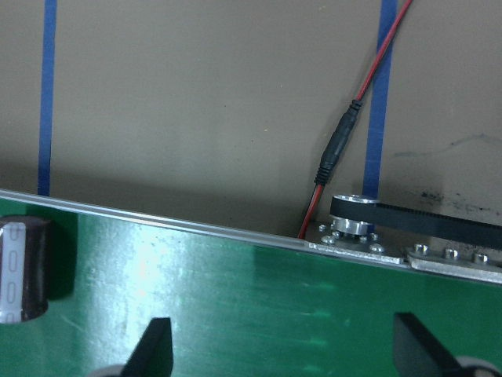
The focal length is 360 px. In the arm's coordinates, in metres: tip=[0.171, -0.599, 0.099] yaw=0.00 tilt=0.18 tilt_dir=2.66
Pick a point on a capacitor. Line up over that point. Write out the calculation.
Capacitor: at (20, 271)
Spot straight below the gripper: (285, 300)
Offset right in the picture ≈ -0.142 m
Offset up in the picture ≈ 0.015 m
Picture right, in the arm's axes = (cos(yaw), sin(yaw)) = (cos(0.00), sin(0.00)) = (1.000, 0.000)
Picture up, in the arm's axes = (-sin(yaw), cos(yaw)) = (0.000, 1.000)
Move = offset right * picture right + offset up * picture up = -0.142 * (1.000, 0.000) + 0.015 * (0.000, 1.000) = (-0.142, 0.015) m
New position = tip + move = (0.171, -0.599) + (-0.142, 0.015) = (0.029, -0.584) m
Distance to move = sqrt((-0.142)^2 + 0.015^2) = 0.143 m
Lined up before the move (within 0.02 m)? 0.143 >= 0.02, so no
